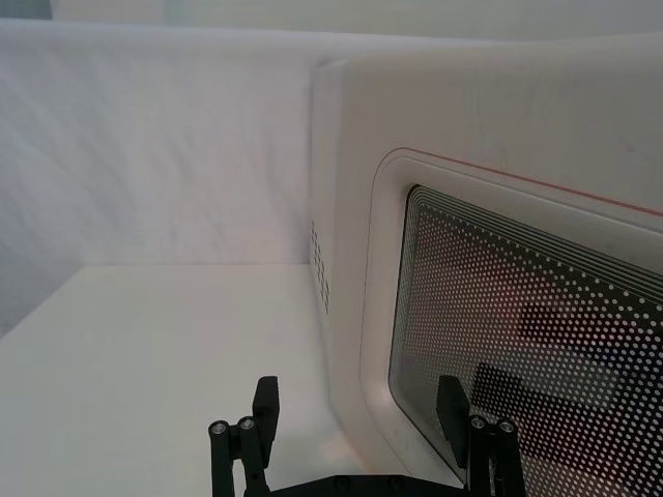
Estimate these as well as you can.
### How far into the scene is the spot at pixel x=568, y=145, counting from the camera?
About 11.4 centimeters from the camera.

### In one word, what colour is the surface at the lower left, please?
White

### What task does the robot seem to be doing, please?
It seems to be reaching towards a microwave, perhaps to open or close its door.

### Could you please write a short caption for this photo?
Gripper beside a white microwave

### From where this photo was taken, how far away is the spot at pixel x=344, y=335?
It's roughly 26.5 centimeters from the lens.

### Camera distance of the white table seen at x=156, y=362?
It's roughly 37.1 centimeters from the lens.

